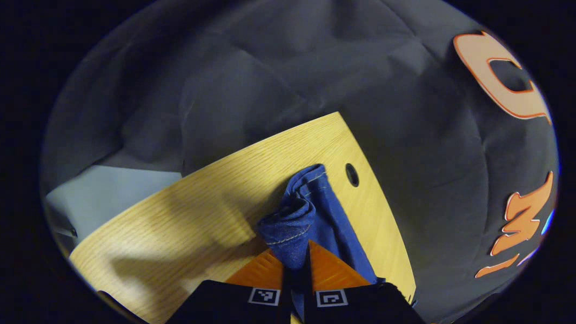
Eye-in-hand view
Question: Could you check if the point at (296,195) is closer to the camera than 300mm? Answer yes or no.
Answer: yes

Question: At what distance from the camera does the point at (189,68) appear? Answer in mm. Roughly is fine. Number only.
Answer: 346

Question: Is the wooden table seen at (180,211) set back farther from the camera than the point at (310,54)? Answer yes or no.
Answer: no

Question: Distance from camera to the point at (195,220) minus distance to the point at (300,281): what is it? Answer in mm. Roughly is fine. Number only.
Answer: 45

